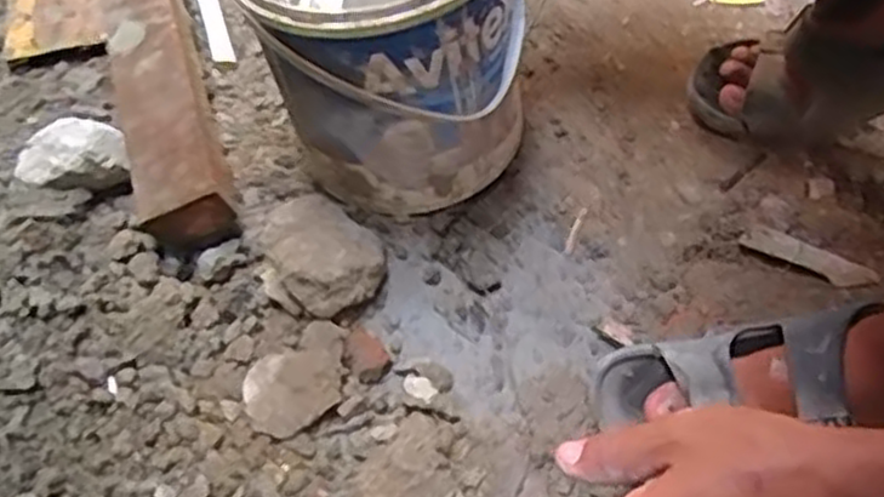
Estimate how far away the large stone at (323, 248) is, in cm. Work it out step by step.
Edge pixels: (264, 256), (385, 256)
Actual span: about 8.7 cm
Apparent span = 385 - 264 = 121 px
Focal length: about 870 px
Depth = focal length * actual span / apparent span = 870 * 8.7 / 121 = 62.6 cm
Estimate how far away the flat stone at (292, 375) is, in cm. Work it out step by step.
Edge pixels: (245, 412), (343, 344)
Actual span: about 8.0 cm
Apparent span = sqrt((343 - 245)^2 + (412 - 344)^2) = 119 px
Depth = focal length * actual span / apparent span = 870 * 8.0 / 119 = 58.5 cm
